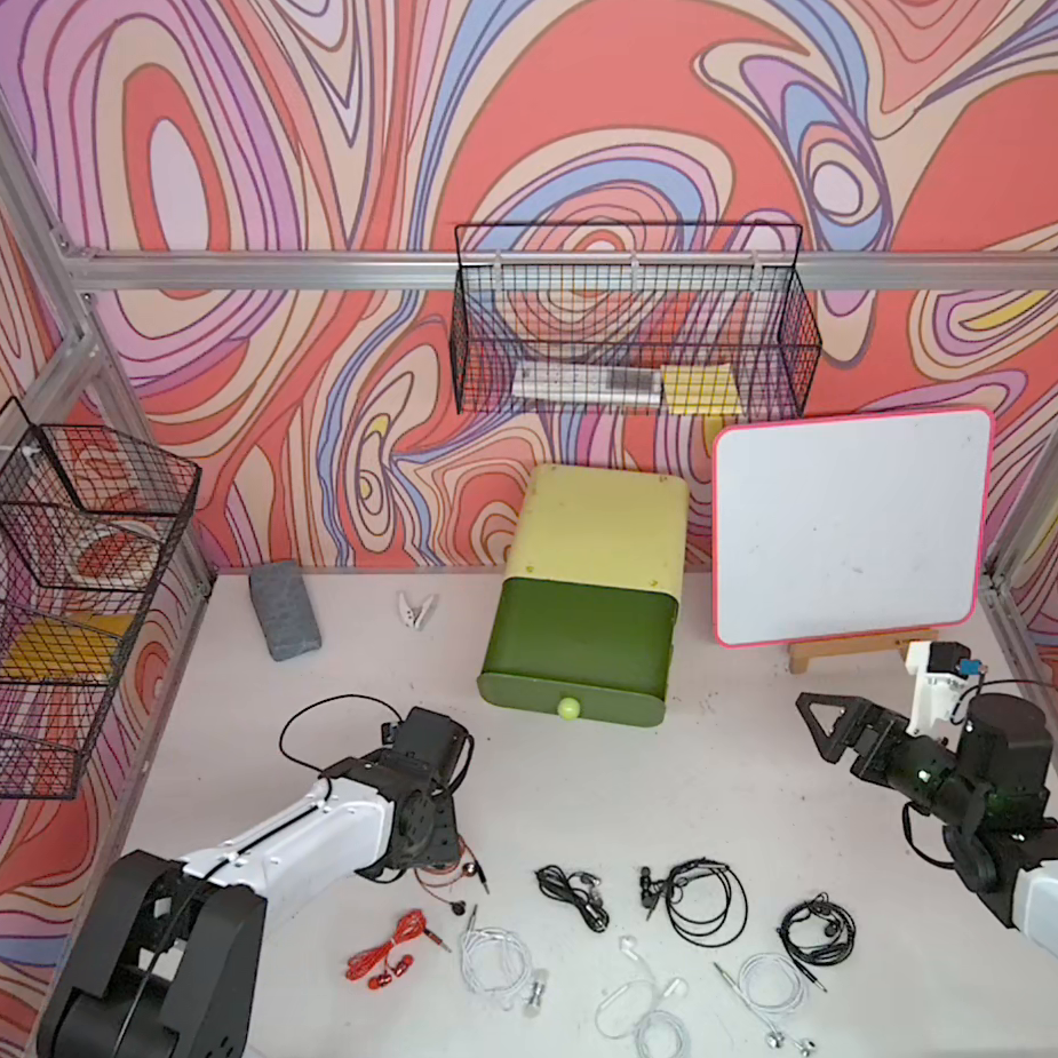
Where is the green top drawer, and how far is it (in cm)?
(585, 650), 94.0 cm
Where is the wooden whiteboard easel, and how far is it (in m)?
(798, 654), 1.076 m
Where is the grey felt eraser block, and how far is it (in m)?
(279, 591), 1.166 m
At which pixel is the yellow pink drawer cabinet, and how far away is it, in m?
(583, 524), 0.973 m
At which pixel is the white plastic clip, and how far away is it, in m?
(408, 618), 1.142 m
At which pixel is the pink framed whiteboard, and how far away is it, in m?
(841, 526), 1.027 m
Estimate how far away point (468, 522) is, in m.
1.200
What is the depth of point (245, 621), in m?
1.172
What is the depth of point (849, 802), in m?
0.995
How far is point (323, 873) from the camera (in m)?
0.570
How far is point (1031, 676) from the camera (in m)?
1.133
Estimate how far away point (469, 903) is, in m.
0.910
